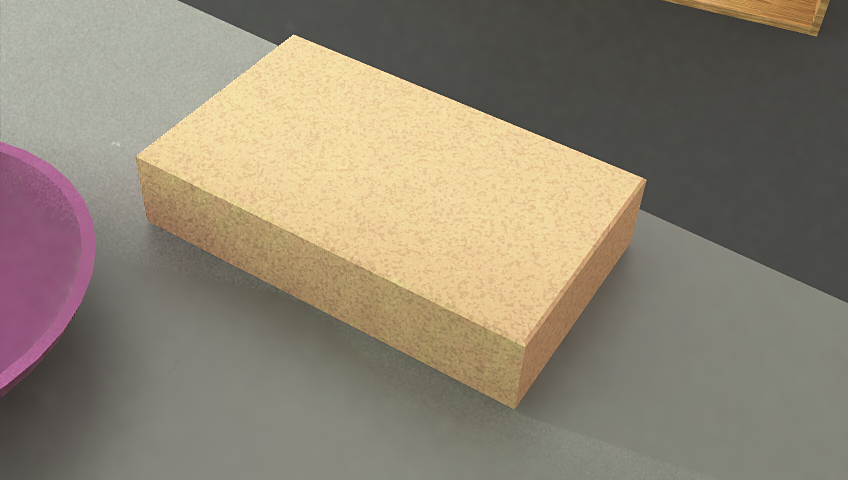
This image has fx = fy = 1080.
Prompt: What's the camera depth reading for the box at (x=396, y=211)?
[A] 0.25 m
[B] 0.11 m
[C] 0.05 m
Response: [A] 0.25 m

Prompt: What's the camera depth reading for the spot at pixel (x=541, y=118)?
[A] 1.83 m
[B] 1.07 m
Response: [A] 1.83 m

Prompt: What's the camera depth reading for the spot at pixel (x=51, y=234)?
[A] 0.17 m
[B] 0.25 m
Response: [B] 0.25 m

Prompt: What's the camera depth reading for the spot at pixel (x=476, y=419)?
[A] 0.23 m
[B] 0.48 m
Response: [A] 0.23 m

Prompt: What's the camera depth reading for the spot at pixel (x=263, y=205)?
[A] 0.41 m
[B] 0.25 m
Response: [B] 0.25 m

